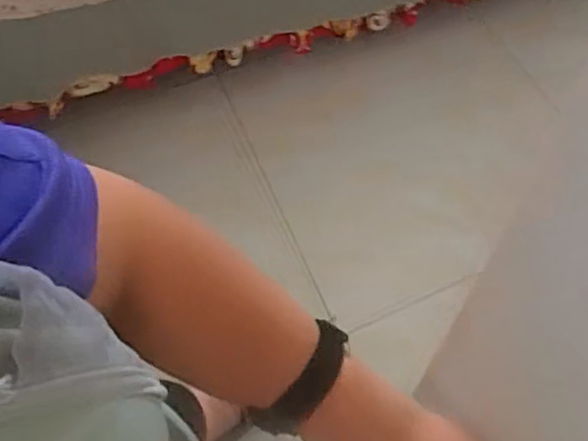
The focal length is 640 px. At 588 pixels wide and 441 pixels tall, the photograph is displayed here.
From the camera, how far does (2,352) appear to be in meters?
0.22

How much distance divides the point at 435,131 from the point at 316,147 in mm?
358

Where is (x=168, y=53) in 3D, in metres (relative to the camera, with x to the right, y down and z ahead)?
(-0.272, -0.365, 1.348)

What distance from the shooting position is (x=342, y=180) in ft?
5.58

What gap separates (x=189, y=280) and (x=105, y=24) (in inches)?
40.58

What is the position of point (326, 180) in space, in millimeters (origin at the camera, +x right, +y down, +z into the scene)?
(86, -113, 1694)

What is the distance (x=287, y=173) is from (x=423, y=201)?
14.31 inches

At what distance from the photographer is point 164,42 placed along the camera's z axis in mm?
1327

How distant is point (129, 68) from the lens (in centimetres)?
136.4

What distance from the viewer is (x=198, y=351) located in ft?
1.26

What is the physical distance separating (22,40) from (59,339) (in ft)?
3.85

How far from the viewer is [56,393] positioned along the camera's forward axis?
231 millimetres

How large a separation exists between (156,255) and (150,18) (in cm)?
102.9

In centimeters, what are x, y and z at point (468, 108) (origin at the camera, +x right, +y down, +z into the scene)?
(51.3, -33.3, 181.6)

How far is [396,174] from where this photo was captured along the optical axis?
1728 mm

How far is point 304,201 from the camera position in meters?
1.65

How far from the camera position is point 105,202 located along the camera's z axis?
1.160 ft

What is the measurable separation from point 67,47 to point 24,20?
10.4cm
